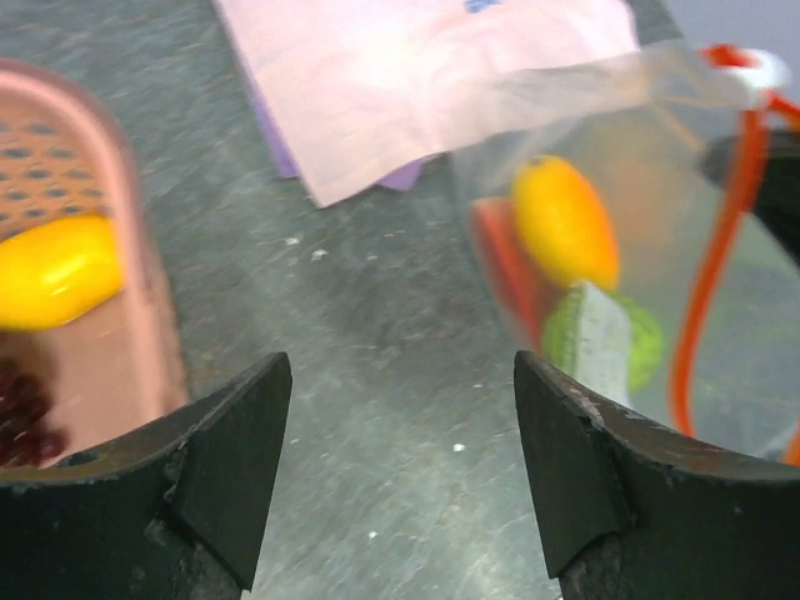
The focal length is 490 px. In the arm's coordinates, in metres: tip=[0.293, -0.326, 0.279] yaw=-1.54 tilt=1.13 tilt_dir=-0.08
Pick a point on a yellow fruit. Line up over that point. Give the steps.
Yellow fruit: at (59, 268)
Going straight down, the gripper lands at: (330, 396)
Gap right in the image ≈ -0.181 m
Gap up in the image ≈ 0.079 m
Image right, in the arm's axes = (cos(yaw), sin(yaw)) = (cos(-1.54), sin(-1.54)) = (0.031, -1.000)
Image up, in the arm's axes = (-sin(yaw), cos(yaw)) = (1.000, 0.031)
Move = gap right × image right + gap up × image up = -0.181 × (0.031, -1.000) + 0.079 × (1.000, 0.031) = (0.073, 0.183) m
Goal = tip + move = (0.293, -0.326) + (0.073, 0.183) = (0.366, -0.143) m
Length of the move = √(0.073² + 0.183²) = 0.197 m
Lined up to begin with (within 0.02 m)? 0.197 ≥ 0.02, so no
